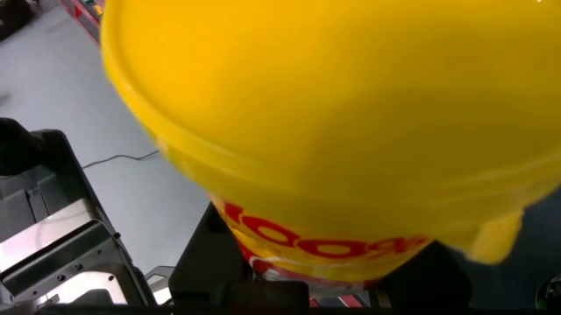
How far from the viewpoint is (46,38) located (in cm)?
206.4

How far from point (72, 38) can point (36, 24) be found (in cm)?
47.2

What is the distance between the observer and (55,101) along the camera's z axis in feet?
5.634

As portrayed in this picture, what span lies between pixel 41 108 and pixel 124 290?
1.850 m

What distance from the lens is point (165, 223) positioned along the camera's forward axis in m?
1.279

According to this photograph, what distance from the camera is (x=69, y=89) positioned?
1.741 meters

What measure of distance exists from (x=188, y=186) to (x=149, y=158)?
0.306 m

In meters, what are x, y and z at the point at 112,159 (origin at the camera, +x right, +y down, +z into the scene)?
(-0.856, 0.000, 1.504)

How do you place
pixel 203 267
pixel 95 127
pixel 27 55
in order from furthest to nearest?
1. pixel 27 55
2. pixel 95 127
3. pixel 203 267

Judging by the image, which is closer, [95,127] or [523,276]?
[523,276]

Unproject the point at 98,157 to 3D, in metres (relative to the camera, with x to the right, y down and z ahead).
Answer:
(-0.904, -0.009, 1.463)

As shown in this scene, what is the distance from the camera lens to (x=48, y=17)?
2172mm

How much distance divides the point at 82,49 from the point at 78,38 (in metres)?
0.140

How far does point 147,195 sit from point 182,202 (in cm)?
19.4

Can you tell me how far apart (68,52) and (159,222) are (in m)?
1.459

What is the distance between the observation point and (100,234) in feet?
1.426

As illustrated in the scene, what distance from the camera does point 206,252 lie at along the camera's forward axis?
0.273 ft

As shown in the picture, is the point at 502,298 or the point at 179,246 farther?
the point at 179,246

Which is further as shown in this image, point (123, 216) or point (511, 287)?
point (123, 216)

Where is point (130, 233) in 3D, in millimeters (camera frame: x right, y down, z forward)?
(-654, 327, 1287)

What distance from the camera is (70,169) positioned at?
19.29 inches

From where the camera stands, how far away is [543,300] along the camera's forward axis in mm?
215

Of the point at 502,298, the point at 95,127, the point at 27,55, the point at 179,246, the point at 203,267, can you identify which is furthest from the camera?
the point at 27,55
